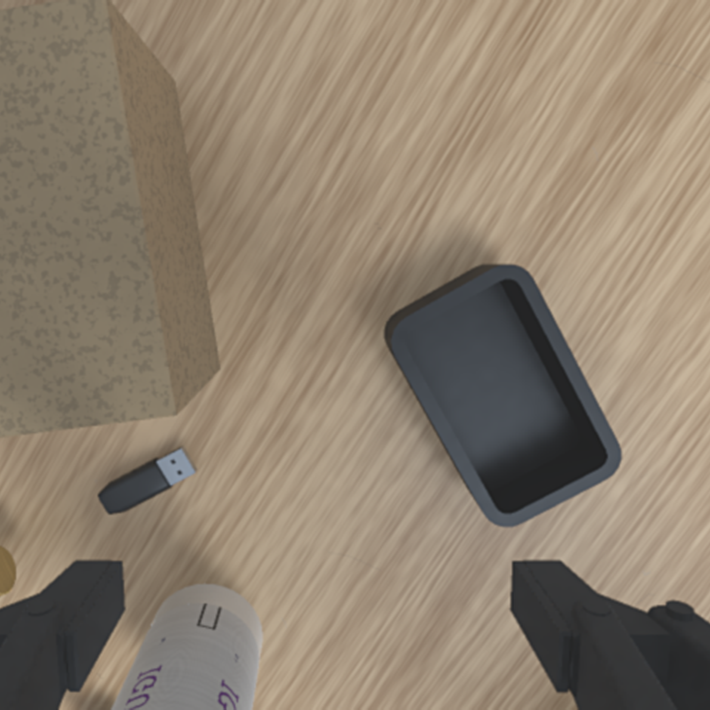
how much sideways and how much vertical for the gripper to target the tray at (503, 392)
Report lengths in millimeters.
Right 76 mm and up 20 mm

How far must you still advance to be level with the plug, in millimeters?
About 109 mm

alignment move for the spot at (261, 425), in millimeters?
Left 23 mm and up 6 mm

